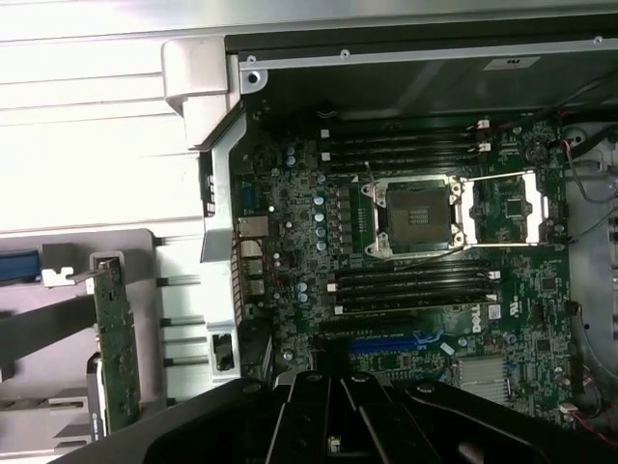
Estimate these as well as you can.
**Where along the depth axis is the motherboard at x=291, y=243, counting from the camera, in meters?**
Along the camera's viewing axis, the motherboard at x=291, y=243 is 0.352 metres out.

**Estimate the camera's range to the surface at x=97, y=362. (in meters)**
The range from the camera to the surface at x=97, y=362 is 0.299 metres.

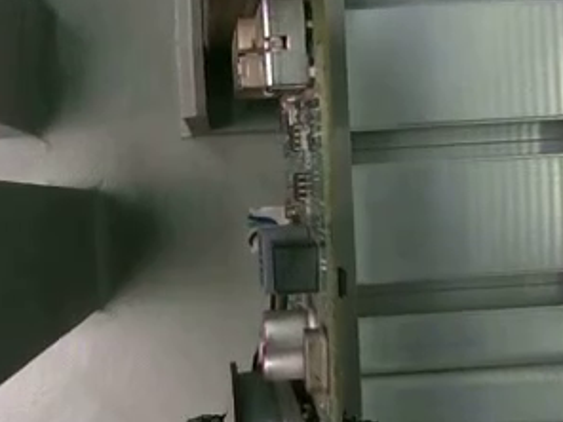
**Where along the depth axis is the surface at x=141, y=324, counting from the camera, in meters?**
Along the camera's viewing axis, the surface at x=141, y=324 is 0.189 metres out.

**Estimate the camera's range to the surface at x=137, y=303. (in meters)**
The range from the camera to the surface at x=137, y=303 is 0.189 metres.

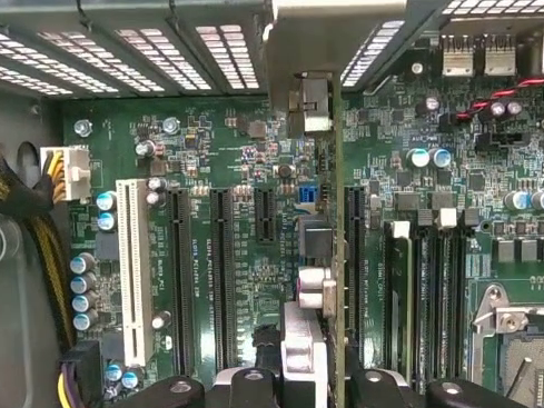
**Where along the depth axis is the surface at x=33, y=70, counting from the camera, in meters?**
Along the camera's viewing axis, the surface at x=33, y=70 is 0.148 metres out.

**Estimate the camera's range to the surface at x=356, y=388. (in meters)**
The range from the camera to the surface at x=356, y=388 is 0.104 metres.

